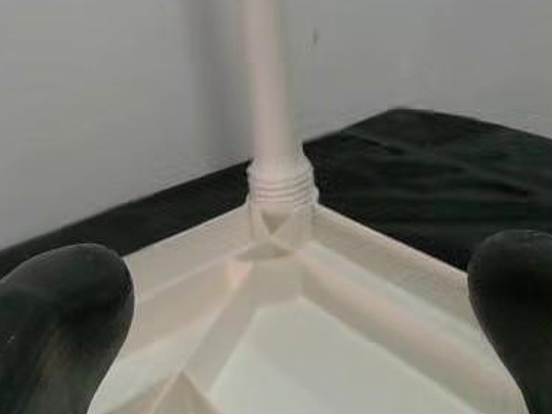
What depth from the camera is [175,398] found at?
30.3cm

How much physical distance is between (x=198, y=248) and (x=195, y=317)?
0.044 metres

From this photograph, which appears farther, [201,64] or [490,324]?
[201,64]

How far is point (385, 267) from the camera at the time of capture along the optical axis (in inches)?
14.20

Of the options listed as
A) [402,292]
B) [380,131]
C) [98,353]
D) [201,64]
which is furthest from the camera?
[380,131]

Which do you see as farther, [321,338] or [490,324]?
[321,338]

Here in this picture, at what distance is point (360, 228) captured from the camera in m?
0.376

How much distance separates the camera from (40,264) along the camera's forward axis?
0.274ft

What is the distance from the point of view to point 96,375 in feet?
0.285

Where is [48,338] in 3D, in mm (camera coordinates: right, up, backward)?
(-28, -16, -69)

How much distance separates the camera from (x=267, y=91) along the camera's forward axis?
1.226ft

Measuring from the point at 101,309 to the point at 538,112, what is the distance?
82.9 cm

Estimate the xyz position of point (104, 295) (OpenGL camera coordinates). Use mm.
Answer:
(-26, -13, -87)

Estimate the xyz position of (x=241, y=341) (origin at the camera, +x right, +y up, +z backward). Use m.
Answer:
(-0.021, -0.082, -0.355)

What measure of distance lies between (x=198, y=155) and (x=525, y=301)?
468mm

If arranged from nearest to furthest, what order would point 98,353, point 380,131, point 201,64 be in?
1. point 98,353
2. point 201,64
3. point 380,131

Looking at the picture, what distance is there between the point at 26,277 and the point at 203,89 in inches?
18.06

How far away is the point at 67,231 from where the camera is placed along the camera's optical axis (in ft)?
1.593

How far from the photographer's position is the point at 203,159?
0.542 meters

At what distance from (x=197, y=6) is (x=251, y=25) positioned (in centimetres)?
15.0

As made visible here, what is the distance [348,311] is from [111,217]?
240 mm

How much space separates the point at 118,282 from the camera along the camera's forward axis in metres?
0.091
